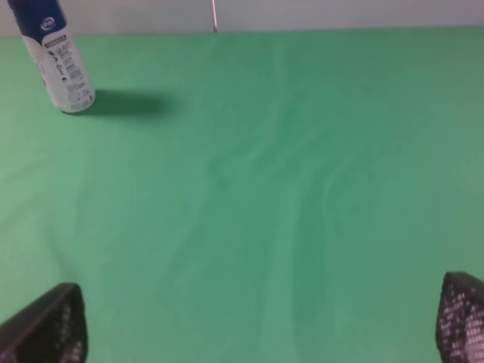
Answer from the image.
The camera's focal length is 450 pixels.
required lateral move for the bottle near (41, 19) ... Left.
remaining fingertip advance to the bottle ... 0.385 meters.
